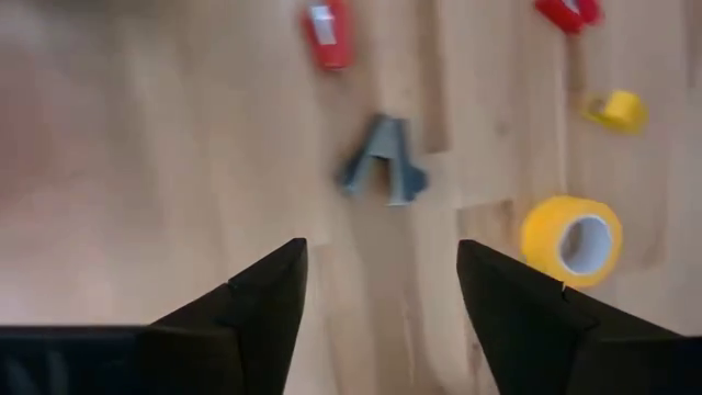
Q1. Two claims: the grey stapler remover @ (385, 139) is to the left of the yellow tape roll @ (570, 240), or the grey stapler remover @ (385, 139) is to the right of the yellow tape roll @ (570, 240), from the camera's view. Which direction appears in the true claim: right or left?
A1. Left

Q2. If one sentence says the yellow tape roll @ (570, 240) is not left of centre and another says the yellow tape roll @ (570, 240) is not right of centre, which sentence is correct, the second or the first?
A2. The first

Q3. Would the small red stapler @ (330, 34) have a bigger row number than the grey stapler remover @ (385, 139) in an image array where row 0 is the top?
A3. No

